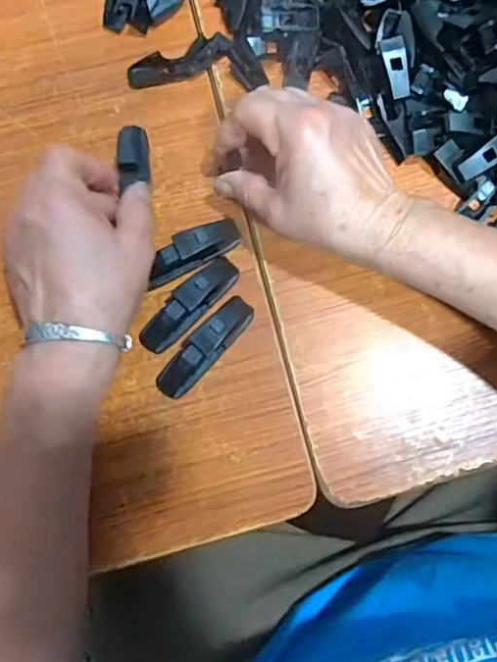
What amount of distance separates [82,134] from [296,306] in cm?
19.8

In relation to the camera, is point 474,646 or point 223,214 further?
point 223,214

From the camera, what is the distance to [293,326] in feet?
1.257

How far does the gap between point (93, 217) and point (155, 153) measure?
10.7 cm

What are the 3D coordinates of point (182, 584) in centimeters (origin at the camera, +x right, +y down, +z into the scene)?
(-4.6, 18.0, 44.3)

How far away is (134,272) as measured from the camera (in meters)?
0.331

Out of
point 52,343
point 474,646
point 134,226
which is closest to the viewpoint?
point 474,646

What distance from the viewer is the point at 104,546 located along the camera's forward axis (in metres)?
0.374

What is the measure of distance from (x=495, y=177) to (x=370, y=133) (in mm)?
110

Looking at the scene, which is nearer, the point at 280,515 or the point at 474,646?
the point at 474,646

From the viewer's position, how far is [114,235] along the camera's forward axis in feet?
1.083

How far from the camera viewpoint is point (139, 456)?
38.0 cm

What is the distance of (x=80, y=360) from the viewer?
1.023ft

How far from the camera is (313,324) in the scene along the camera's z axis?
0.382 m

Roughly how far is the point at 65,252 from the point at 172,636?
28.2cm

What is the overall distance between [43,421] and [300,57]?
0.300 metres

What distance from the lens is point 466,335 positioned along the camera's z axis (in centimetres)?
37.5

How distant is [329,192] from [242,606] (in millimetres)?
308

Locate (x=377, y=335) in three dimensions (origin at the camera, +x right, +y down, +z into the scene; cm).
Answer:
(8.5, 0.3, 37.8)

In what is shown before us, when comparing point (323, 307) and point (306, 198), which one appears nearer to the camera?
point (306, 198)

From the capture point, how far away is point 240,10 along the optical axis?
405 mm

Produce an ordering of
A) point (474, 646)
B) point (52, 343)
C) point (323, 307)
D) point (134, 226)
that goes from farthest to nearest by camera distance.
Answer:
point (323, 307), point (134, 226), point (52, 343), point (474, 646)

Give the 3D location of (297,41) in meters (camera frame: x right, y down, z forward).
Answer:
(0.035, -0.211, 0.404)
